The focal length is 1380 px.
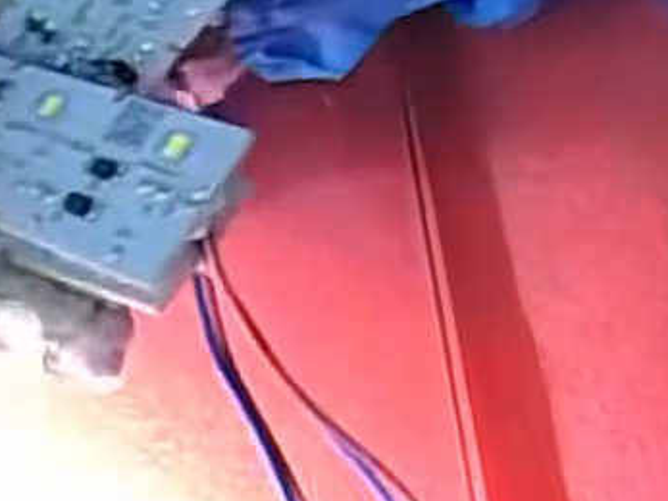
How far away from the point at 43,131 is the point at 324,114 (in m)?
0.121

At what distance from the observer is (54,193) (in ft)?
0.588

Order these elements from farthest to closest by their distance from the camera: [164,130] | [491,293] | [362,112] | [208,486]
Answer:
1. [362,112]
2. [491,293]
3. [208,486]
4. [164,130]

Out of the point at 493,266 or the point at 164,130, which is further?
the point at 493,266

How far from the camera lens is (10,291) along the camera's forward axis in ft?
0.610

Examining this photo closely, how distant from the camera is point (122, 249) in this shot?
0.171m

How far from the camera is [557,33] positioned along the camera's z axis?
32.4cm

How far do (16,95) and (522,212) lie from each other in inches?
4.96

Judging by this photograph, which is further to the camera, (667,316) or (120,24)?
(667,316)

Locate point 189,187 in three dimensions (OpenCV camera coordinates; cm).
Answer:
(-1.8, -0.8, 17.2)

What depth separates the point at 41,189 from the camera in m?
0.181

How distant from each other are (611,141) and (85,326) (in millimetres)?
156

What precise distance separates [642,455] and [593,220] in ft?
0.184

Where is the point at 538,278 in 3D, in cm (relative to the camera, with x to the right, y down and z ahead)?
(3.9, 0.5, 27.6)

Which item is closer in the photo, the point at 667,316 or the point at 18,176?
the point at 18,176

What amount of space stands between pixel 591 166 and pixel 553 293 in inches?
1.45

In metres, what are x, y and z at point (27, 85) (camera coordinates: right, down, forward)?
(-0.044, -0.024, 0.194)

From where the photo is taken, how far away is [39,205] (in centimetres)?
17.9

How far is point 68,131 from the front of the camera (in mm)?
185

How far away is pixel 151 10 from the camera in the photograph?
188mm

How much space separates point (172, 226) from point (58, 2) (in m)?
0.045

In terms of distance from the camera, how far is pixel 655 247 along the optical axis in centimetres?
28.4

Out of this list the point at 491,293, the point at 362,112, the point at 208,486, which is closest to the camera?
the point at 208,486
